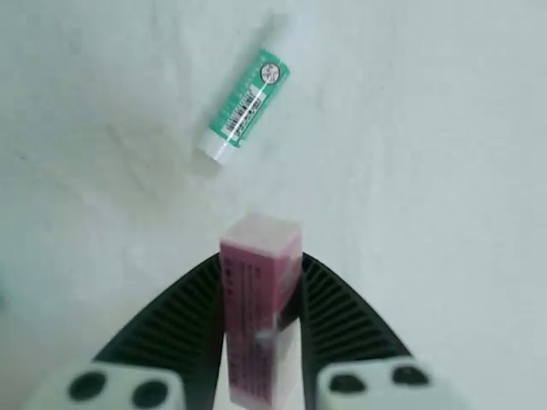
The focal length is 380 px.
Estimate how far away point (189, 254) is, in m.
0.218
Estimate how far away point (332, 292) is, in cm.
11.0
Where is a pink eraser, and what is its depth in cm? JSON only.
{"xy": [260, 342], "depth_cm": 11.5}
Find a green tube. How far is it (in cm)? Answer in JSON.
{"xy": [244, 102], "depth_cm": 20.3}
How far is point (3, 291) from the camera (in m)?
0.225
